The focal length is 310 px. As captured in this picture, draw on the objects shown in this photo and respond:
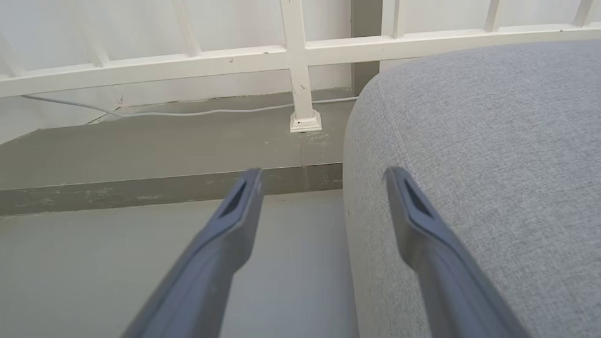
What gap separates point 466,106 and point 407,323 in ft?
0.535

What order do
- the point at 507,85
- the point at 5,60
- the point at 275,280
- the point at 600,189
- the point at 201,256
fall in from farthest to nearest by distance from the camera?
the point at 5,60 > the point at 275,280 > the point at 507,85 > the point at 600,189 > the point at 201,256

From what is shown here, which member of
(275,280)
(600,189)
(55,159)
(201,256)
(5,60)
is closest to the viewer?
(201,256)

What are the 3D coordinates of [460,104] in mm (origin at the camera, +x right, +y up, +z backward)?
(127, 51, -234)

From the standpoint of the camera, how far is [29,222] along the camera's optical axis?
0.664 meters

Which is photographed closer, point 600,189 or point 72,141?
point 600,189

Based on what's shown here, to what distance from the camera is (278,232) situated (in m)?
0.574

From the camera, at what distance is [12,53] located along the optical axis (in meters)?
0.597

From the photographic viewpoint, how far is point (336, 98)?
2.572 ft

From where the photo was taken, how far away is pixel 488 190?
0.570 ft

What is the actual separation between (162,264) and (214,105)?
1.422 ft

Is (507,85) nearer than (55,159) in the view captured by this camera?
Yes

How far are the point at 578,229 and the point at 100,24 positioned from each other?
0.996 m

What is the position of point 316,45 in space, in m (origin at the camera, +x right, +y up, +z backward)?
(0.031, 0.239, -0.579)

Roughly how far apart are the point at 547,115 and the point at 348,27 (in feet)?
2.236

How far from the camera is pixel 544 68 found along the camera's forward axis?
0.240m

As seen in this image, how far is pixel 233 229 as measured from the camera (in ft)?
0.269

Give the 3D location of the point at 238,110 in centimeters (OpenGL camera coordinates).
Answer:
(-15.6, 14.8, -77.6)

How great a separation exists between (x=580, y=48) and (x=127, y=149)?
2.610ft

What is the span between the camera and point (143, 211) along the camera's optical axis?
2.146ft

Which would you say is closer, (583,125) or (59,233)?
(583,125)

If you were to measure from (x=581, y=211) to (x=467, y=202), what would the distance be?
0.174 feet

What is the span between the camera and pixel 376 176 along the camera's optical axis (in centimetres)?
24.9
